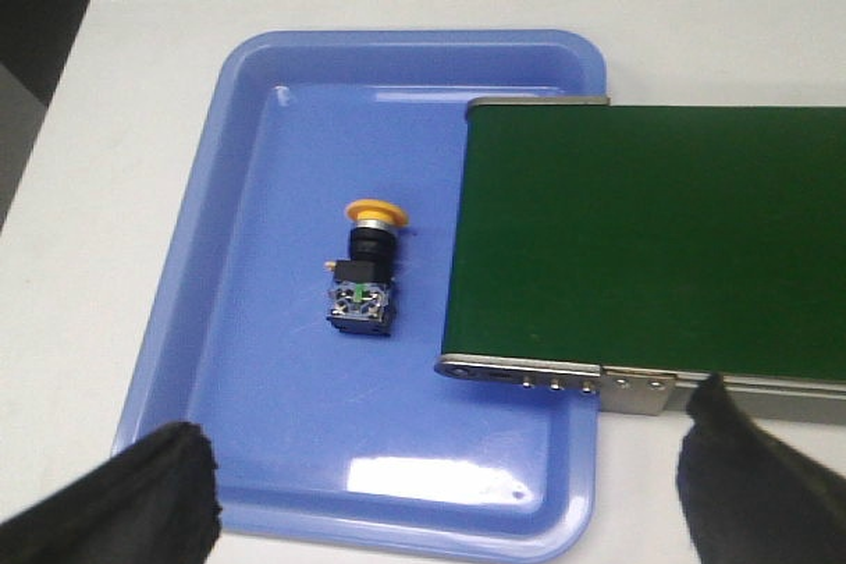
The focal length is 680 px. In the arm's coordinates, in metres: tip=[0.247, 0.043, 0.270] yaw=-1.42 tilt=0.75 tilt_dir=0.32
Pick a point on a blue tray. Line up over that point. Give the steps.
Blue tray: at (348, 444)
Going straight down, the gripper lands at: (504, 552)
Offset right in the image ~ -0.087 m
Offset up in the image ~ 0.057 m
Image right, in the arm's axes = (cos(yaw), sin(yaw)) = (cos(-1.42), sin(-1.42)) = (0.150, -0.989)
Image up, in the arm's axes = (-sin(yaw), cos(yaw)) = (0.989, 0.150)
Move = offset right * image right + offset up * image up = -0.087 * (0.150, -0.989) + 0.057 * (0.989, 0.150) = (0.043, 0.095) m
Goal = tip + move = (0.247, 0.043) + (0.043, 0.095) = (0.290, 0.138) m
Distance to move = sqrt(0.043**2 + 0.095**2) = 0.104 m
Already lined up (within 0.02 m)? 0.104 >= 0.02, so no
